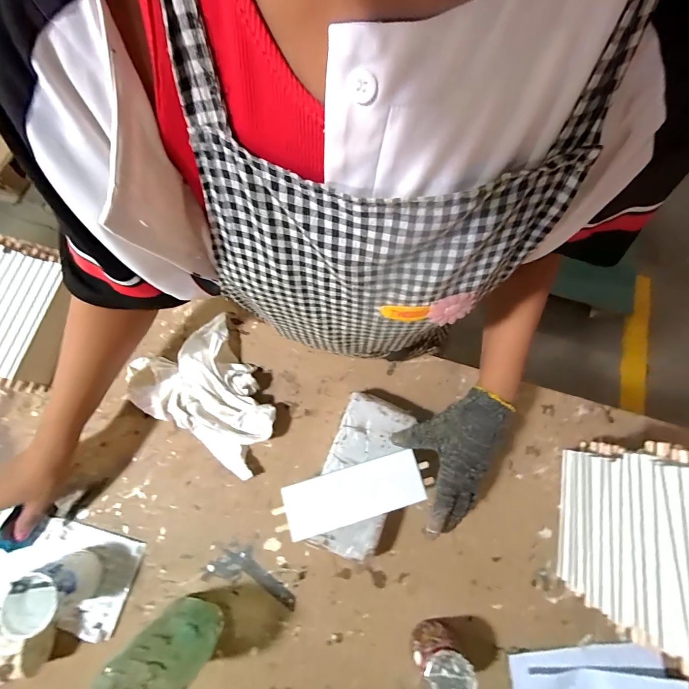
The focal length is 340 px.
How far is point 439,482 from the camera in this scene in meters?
0.395

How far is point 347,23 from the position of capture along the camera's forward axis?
140 mm

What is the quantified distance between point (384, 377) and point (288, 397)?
15.6 cm

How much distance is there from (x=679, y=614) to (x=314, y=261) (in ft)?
1.553

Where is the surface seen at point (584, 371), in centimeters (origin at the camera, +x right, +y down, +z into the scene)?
(105.4, 12.0, 148.1)

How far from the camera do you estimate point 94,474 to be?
1.674ft

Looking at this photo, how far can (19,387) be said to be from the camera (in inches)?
19.98

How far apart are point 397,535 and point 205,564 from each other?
27.8 cm

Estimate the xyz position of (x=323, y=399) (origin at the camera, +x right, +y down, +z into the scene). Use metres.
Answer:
(-0.034, 0.086, 0.531)

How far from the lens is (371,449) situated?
0.459 meters

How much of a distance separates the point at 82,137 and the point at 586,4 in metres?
0.264

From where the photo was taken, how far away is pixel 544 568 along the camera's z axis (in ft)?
1.583

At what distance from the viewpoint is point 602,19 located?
0.146 m

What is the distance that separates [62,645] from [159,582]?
0.144 m

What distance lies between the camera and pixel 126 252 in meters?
0.272

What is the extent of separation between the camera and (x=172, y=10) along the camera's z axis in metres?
0.151

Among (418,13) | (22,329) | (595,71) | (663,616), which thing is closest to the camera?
(418,13)

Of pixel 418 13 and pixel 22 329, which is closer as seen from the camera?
pixel 418 13

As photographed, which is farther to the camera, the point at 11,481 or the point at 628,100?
the point at 11,481

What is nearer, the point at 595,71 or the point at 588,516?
the point at 595,71

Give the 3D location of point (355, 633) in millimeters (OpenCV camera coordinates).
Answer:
(15, 395, 462)

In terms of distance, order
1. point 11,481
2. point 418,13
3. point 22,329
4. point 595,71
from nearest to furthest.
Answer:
point 418,13
point 595,71
point 11,481
point 22,329

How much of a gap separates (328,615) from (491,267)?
0.501 m
